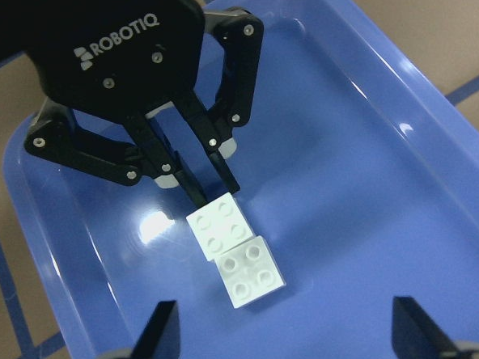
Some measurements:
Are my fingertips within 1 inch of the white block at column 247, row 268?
No.
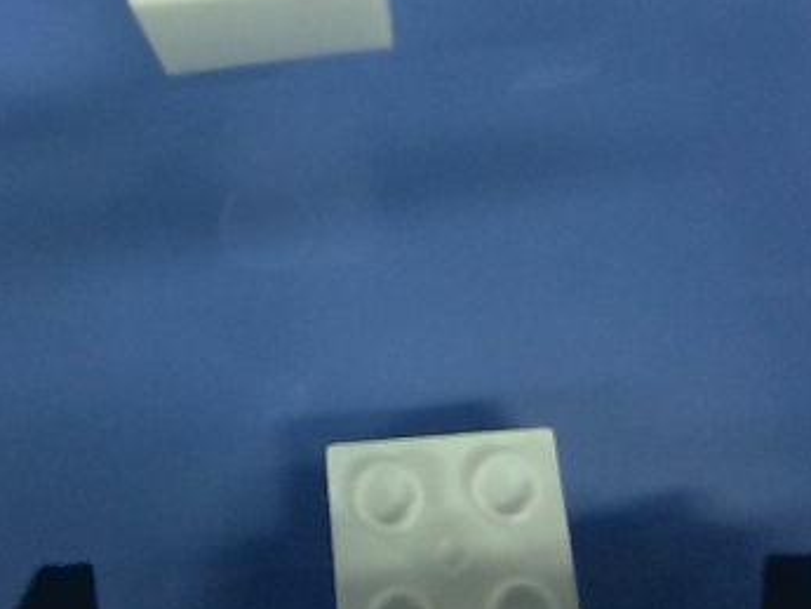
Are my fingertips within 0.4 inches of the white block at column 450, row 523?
No.
